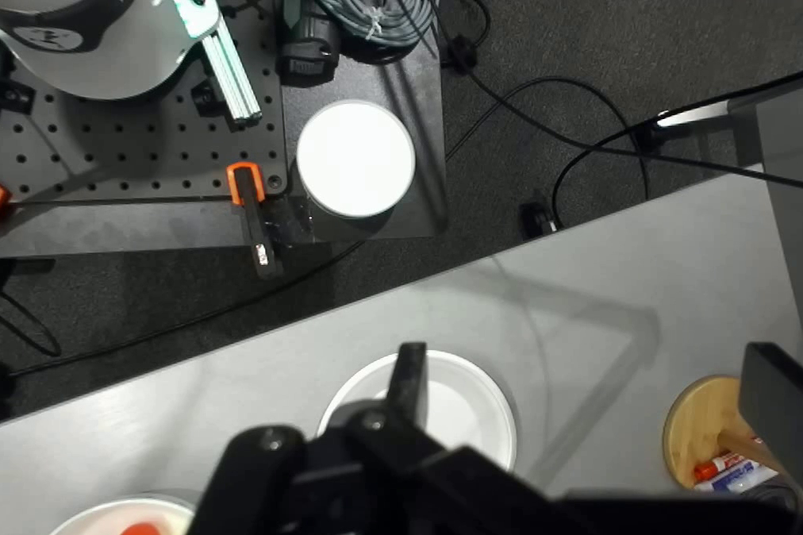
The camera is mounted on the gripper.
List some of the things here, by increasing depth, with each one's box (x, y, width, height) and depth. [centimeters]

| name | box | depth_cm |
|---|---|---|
| white round container | [296, 100, 120, 118] | 52.7 |
| orange black clamp | [227, 162, 55, 117] | 53.2 |
| white plate | [318, 350, 199, 120] | 66.8 |
| red marker | [694, 452, 50, 31] | 74.0 |

